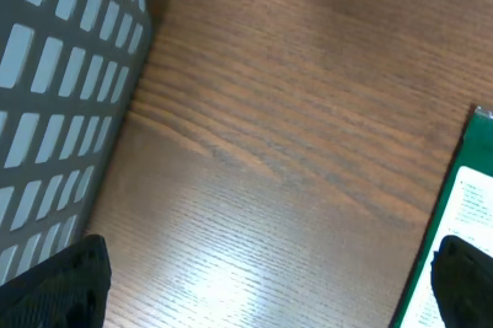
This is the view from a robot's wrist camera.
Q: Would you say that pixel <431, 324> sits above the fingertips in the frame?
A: No.
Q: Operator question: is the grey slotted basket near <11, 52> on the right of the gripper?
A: No.
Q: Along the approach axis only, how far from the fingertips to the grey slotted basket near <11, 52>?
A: 8.3 centimeters.
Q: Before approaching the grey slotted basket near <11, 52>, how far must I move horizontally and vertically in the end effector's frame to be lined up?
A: Left 10.2 centimeters, up 2.5 centimeters.
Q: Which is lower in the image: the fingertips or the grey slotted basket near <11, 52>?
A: The fingertips.
